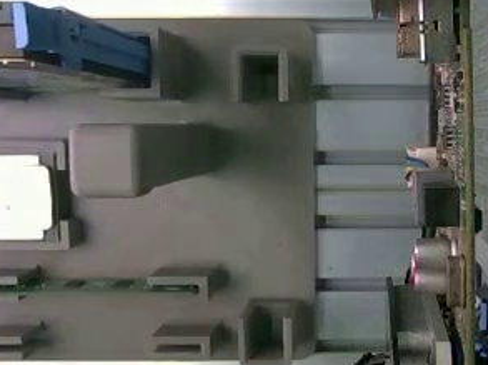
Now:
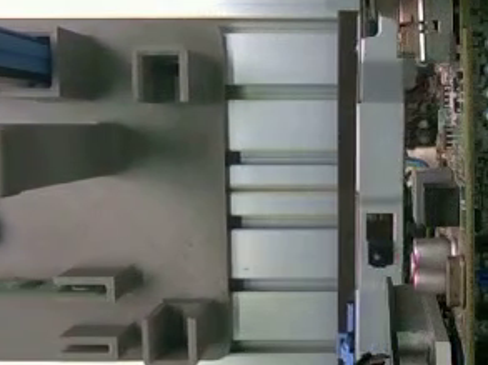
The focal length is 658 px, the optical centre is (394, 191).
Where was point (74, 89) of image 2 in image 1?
[170, 89]
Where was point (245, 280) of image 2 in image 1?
[329, 280]
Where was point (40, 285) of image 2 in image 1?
[132, 285]
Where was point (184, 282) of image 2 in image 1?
[271, 282]
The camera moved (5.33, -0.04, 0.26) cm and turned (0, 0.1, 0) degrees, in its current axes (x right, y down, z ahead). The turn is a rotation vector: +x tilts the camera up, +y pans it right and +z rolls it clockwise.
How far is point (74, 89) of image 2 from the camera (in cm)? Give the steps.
In image 1: (170, 89)
Lens distortion: small
Without the rotation = (170, 89) rotated by (0, -0.1, 0) degrees = (169, 89)
Parallax in x = 169 - 74 = 95 px
Pixels from centre = 169 - 394 = -225 px
Depth = (focal length * move right - pixels from centre * move ahead) / parallax = (658 * 5.33 - (-225) * 0.26) / 95 = (3507.14 - (-58.5)) / 95 = 3565.64 / 95 = 37.5 cm
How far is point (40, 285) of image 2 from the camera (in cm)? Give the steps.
In image 1: (132, 285)
Lens distortion: small
Without the rotation = (132, 285) rotated by (0, -0.1, 0) degrees = (131, 285)
Parallax in x = 131 - 40 = 91 px
Pixels from centre = 131 - 394 = -263 px
Depth = (focal length * move right - pixels from centre * move ahead) / parallax = (658 * 5.33 - (-263) * 0.26) / 91 = (3507.14 - (-68.38)) / 91 = 3575.52 / 91 = 39.3 cm
